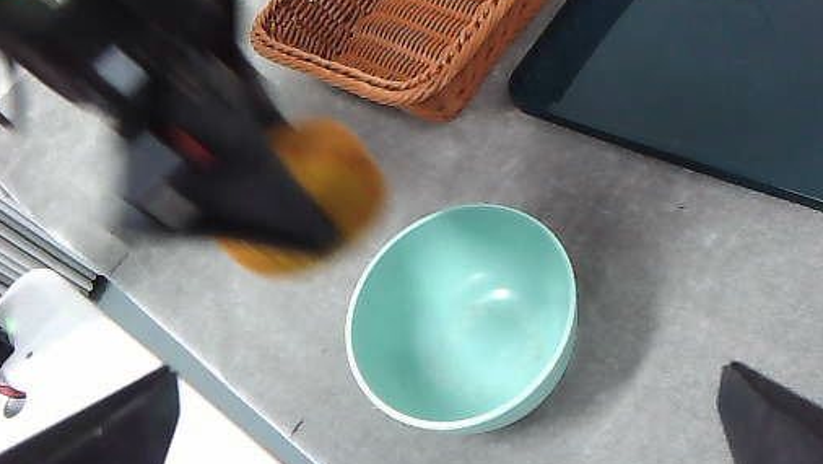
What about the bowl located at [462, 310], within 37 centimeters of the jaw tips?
yep
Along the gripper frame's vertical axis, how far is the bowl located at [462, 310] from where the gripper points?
13.1 centimeters down
